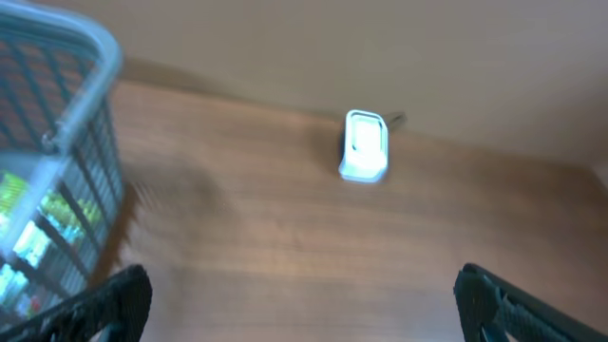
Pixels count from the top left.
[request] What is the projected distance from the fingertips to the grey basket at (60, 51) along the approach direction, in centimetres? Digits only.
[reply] 29.9
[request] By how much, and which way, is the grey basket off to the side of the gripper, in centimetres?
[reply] left by 27.7
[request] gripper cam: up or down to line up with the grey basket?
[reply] up
